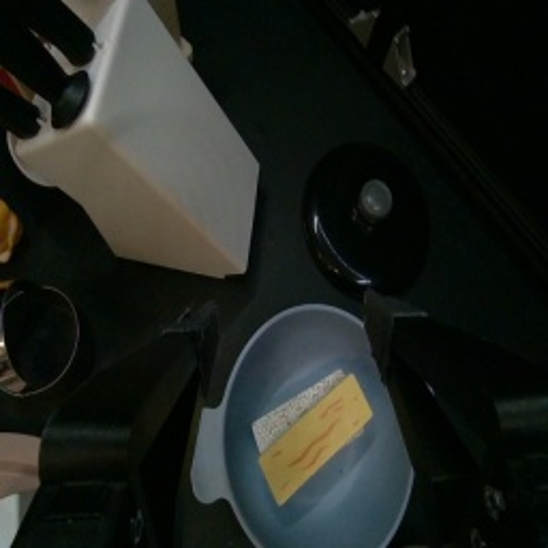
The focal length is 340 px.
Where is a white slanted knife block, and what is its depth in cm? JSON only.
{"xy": [150, 150], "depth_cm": 18.2}
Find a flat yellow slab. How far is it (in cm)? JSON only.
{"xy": [324, 439], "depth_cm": 21.6}
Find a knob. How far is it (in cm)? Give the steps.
Pixel: (369, 208)
Edge pixels: (358, 200), (390, 200)
Span in pixels = 390 - 358 = 32 px
True span ≈ 2.6 cm
Distance from the camera = focal length × true span / span in pixels = 340 × 2.6 / 32 = 27.6 cm
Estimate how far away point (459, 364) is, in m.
0.087
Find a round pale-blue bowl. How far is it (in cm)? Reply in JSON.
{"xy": [236, 397], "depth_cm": 22.0}
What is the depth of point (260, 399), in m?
0.248
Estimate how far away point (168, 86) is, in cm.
19.5
